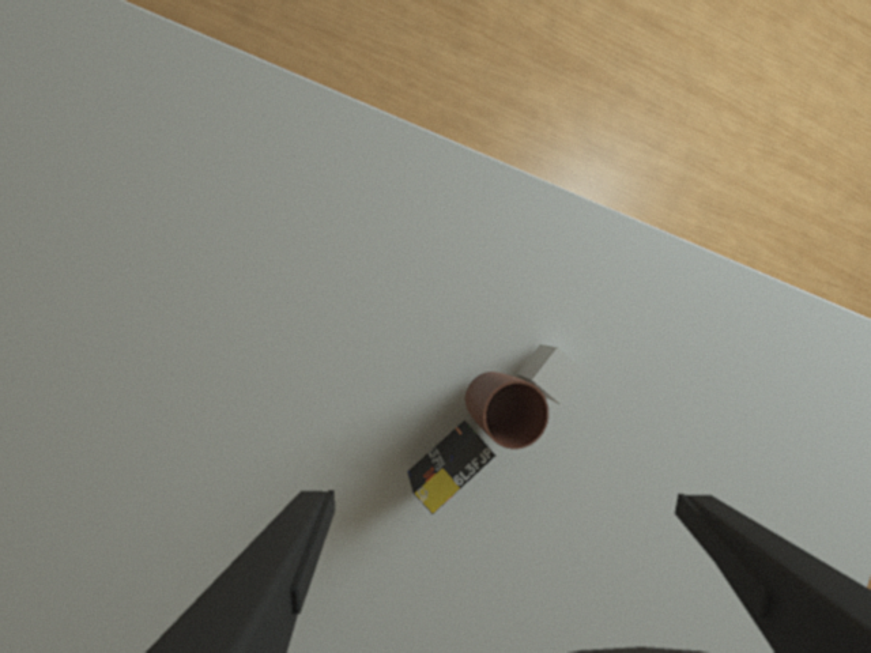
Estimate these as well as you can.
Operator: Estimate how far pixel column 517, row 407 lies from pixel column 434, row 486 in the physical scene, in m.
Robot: 0.095
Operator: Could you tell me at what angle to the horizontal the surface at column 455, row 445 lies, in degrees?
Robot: 89
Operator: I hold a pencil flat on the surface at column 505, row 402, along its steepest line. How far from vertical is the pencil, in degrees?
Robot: 90
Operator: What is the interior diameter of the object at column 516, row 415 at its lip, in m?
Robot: 0.045
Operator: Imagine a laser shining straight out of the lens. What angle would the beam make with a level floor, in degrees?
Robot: 80
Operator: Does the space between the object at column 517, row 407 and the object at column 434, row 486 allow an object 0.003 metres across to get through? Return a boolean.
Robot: true
